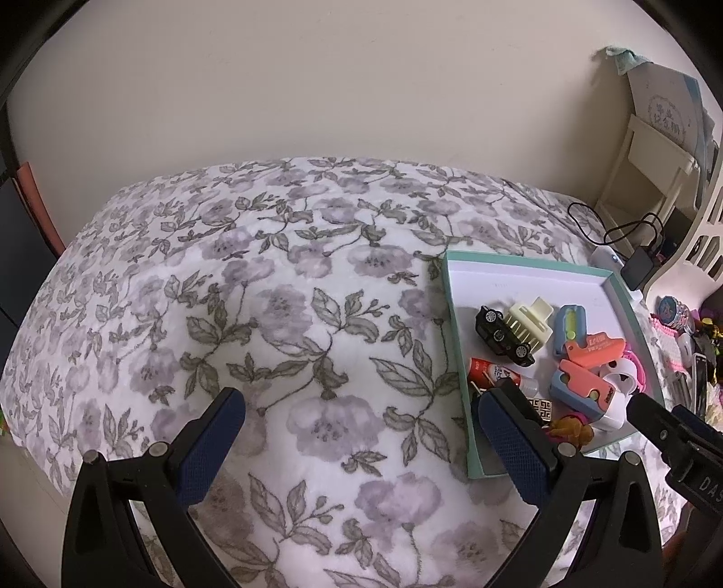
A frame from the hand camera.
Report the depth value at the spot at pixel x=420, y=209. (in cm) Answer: 39.1 cm.
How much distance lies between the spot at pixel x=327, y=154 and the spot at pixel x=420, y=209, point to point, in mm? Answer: 269 mm.
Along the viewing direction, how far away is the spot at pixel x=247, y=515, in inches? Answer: 6.5 in.
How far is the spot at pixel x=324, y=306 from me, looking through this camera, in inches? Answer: 11.3 in.
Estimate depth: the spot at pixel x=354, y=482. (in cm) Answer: 18.9 cm.
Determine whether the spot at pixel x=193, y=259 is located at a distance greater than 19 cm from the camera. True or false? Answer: True.
